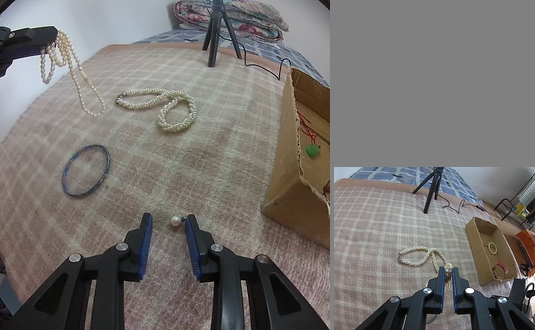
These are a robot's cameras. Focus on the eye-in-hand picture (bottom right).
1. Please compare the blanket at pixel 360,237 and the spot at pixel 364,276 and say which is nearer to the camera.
the spot at pixel 364,276
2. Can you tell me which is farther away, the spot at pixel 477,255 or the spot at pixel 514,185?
the spot at pixel 514,185
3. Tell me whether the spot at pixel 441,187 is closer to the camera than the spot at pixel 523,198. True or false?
true
